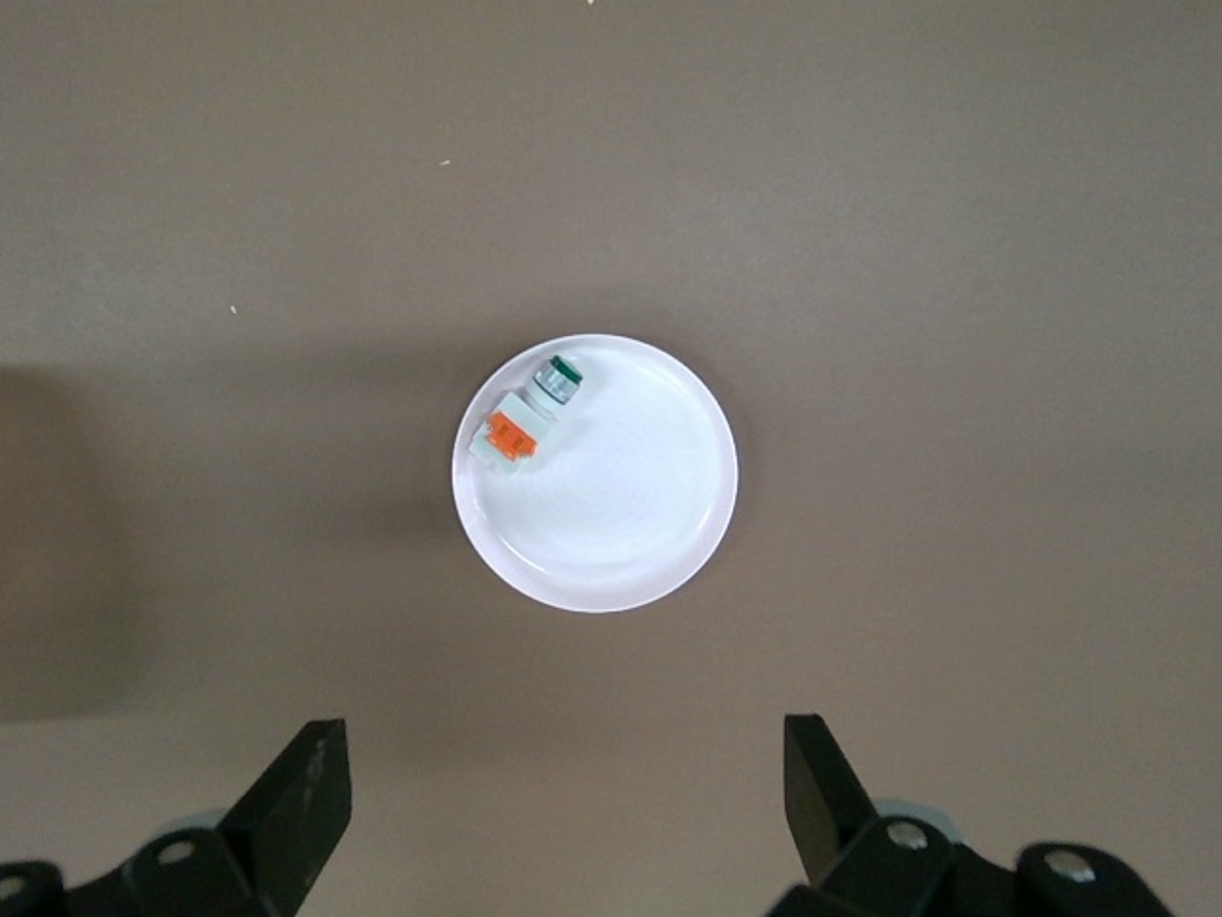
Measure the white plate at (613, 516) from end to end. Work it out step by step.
Physical size ≈ 18.3 cm
Edge pixels: (453, 472), (736, 472)
Size in the image = 736 - 453 = 283 px
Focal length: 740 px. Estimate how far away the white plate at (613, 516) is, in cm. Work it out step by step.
Depth = focal length · physical size / size in the image = 740 · 18.3 / 283 = 47.9 cm
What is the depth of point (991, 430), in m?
0.48
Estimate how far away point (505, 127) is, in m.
0.45
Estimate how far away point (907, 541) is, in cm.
50.0
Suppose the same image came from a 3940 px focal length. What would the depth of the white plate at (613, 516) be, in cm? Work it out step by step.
Depth = focal length · physical size / size in the image = 3940 · 18.3 / 283 = 254.8 cm
